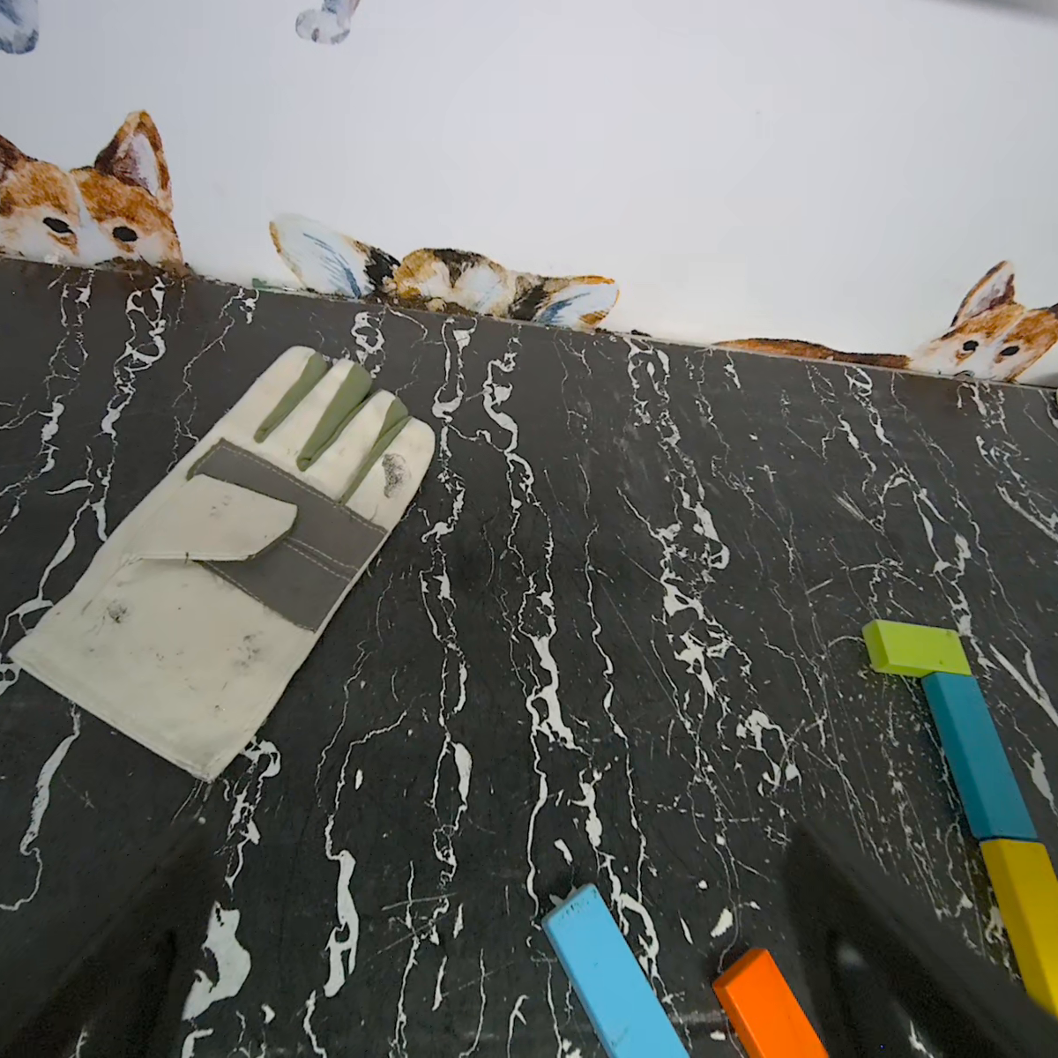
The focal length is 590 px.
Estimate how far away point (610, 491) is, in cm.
42.7
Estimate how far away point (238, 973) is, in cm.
25.3
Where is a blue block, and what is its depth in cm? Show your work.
Position in the image: (586, 938)
Opposite edges: (581, 1000), (640, 969)
Apparent size = √((640 - 581)² + (1000 - 969)²) = 67 px
Real size ≈ 2.9 cm
Depth = focal length · real size / apparent size = 590 · 2.9 / 67 = 25.5 cm
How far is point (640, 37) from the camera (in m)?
0.376
